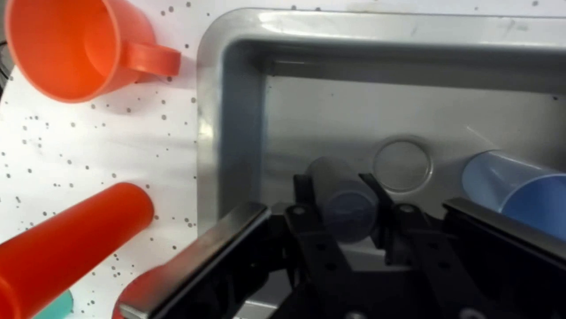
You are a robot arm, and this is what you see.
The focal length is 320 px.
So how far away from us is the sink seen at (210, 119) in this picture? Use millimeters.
184
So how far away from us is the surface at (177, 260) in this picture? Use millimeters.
97
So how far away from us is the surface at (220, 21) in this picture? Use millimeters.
164
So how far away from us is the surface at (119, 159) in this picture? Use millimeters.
205
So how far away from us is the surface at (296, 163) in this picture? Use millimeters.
242
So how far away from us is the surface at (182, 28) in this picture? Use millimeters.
173
